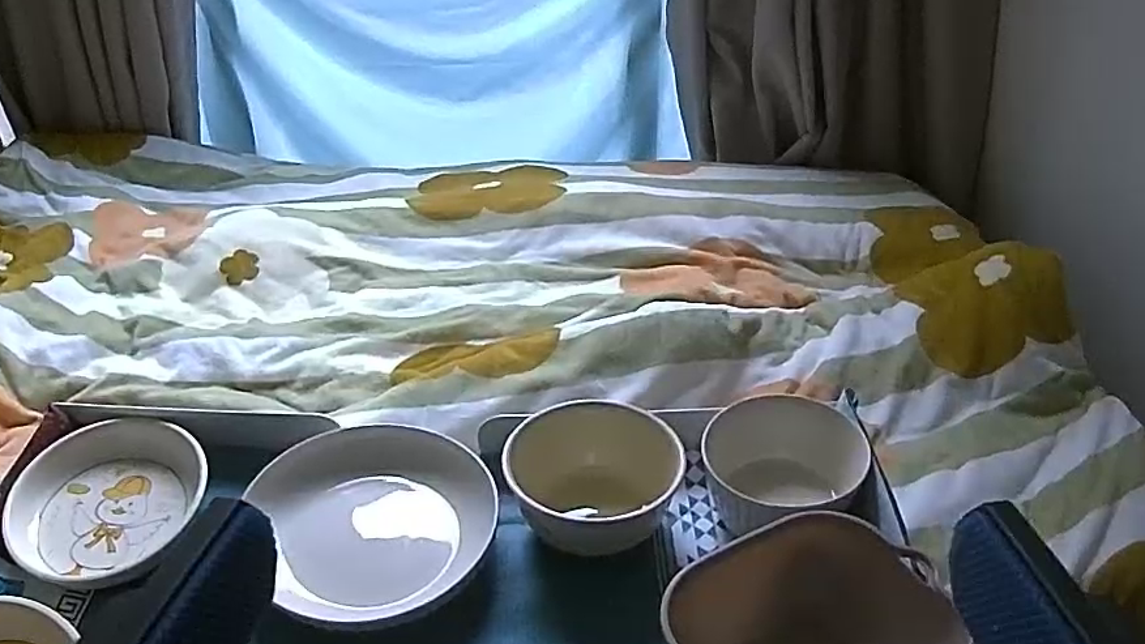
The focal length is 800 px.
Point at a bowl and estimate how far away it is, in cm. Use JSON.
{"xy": [596, 476], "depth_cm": 54.3}
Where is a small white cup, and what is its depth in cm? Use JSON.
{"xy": [777, 459], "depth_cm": 55.5}
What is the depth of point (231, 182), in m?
1.46
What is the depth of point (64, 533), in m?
0.47
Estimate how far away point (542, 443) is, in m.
0.54
